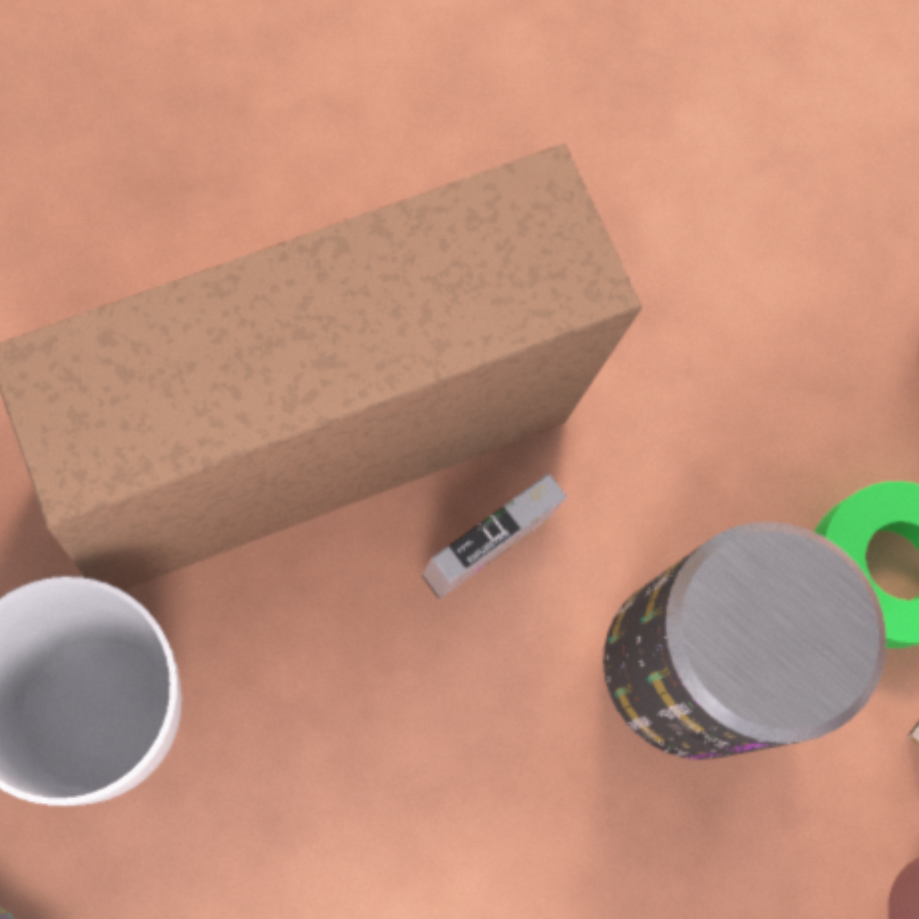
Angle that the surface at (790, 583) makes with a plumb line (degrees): 90°
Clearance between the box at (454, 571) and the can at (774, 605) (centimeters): 4.5 cm
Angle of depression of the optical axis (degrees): 74°
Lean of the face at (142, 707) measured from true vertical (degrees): 90°
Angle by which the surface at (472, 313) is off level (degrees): 0°
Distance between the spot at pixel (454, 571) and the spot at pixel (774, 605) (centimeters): 12.1 cm
